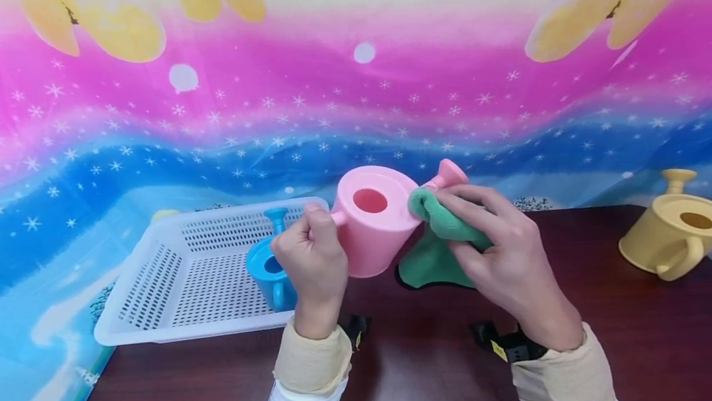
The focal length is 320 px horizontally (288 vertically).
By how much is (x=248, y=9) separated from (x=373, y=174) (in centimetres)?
27.3

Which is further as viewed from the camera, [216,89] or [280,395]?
[216,89]

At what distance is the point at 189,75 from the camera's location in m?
0.42

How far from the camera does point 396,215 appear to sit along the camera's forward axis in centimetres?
31.3

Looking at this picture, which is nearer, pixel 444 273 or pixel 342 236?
pixel 342 236

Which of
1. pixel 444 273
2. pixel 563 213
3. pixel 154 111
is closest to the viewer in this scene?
pixel 444 273

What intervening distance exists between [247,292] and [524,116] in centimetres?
54.7

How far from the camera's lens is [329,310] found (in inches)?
12.04

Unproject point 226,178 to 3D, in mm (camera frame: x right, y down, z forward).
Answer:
(-228, -44, 550)

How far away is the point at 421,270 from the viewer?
0.37 meters

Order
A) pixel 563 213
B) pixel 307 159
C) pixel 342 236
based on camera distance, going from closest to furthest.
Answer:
pixel 342 236 < pixel 307 159 < pixel 563 213

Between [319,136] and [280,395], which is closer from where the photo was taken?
[280,395]

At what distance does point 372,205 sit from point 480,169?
1.150ft

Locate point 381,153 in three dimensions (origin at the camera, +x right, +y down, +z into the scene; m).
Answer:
(0.044, -0.090, 0.553)

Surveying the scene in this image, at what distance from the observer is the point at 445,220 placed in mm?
291

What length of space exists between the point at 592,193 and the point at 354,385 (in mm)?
580

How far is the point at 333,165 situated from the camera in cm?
58.9

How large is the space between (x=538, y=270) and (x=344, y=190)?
18.7 centimetres

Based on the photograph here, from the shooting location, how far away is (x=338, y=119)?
20.24 inches

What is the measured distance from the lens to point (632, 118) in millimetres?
530

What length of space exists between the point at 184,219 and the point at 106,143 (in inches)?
7.72

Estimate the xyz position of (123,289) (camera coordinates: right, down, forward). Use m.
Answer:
(-0.358, 0.153, 0.476)

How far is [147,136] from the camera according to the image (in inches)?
19.19
